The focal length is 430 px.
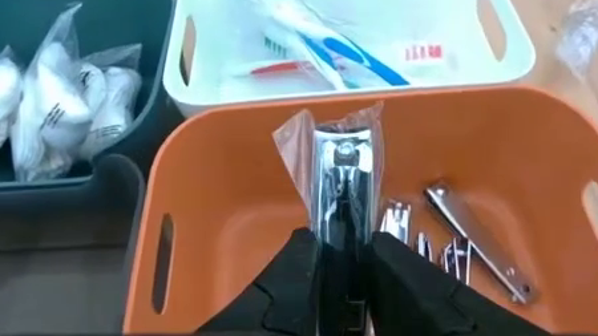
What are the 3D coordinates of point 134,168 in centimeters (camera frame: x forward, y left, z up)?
(19.9, 7.6, 0.0)

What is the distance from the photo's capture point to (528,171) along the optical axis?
240 mm

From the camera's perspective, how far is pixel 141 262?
0.591 ft

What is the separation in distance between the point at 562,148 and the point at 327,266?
176 mm

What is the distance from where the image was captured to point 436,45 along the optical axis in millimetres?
323

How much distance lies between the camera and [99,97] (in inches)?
11.65

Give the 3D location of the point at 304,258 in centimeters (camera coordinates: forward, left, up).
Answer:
(8.6, -0.1, -1.8)

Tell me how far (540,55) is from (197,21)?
10.58 inches

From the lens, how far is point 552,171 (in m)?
0.23

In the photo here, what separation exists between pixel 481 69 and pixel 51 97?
273mm

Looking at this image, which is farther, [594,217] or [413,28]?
[413,28]

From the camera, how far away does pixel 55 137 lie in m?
0.24

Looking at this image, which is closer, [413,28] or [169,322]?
[169,322]

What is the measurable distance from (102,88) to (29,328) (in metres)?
0.16

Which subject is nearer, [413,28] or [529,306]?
[529,306]

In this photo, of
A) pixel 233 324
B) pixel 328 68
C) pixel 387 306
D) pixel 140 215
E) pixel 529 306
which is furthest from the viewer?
pixel 328 68

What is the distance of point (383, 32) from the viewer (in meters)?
0.33

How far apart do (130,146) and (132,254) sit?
61mm

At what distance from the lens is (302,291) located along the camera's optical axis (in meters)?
0.07

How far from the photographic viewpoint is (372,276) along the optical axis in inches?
3.61

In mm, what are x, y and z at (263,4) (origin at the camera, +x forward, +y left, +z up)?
(298, 24, 113)

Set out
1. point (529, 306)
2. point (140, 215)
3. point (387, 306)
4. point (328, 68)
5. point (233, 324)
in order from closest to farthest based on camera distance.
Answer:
point (233, 324) → point (387, 306) → point (140, 215) → point (529, 306) → point (328, 68)

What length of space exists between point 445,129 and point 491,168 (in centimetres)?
4.5
